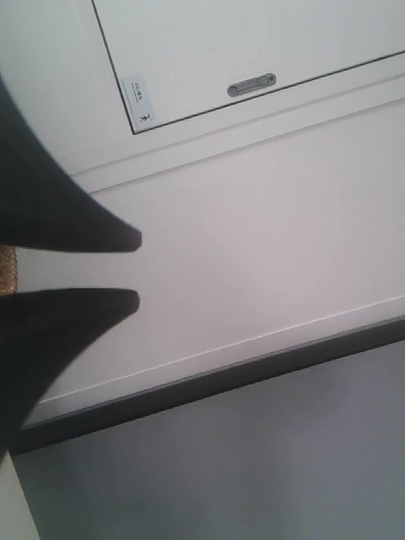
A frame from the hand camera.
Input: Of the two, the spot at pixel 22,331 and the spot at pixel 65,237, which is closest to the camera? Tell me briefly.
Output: The spot at pixel 22,331 is closer.
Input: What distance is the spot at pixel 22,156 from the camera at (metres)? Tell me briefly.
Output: The depth is 0.064 meters.
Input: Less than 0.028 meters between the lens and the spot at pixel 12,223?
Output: nope
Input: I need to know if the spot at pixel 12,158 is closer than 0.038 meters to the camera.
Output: nope
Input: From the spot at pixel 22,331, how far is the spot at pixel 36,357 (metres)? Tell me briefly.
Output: approx 0.006 meters
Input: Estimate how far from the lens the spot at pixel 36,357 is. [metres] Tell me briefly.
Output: The spot at pixel 36,357 sits about 0.068 meters away.
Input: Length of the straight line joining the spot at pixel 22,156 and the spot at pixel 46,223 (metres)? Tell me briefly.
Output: Around 0.012 meters, point to point.
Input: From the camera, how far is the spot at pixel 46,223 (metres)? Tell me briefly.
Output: Approximately 0.072 meters.
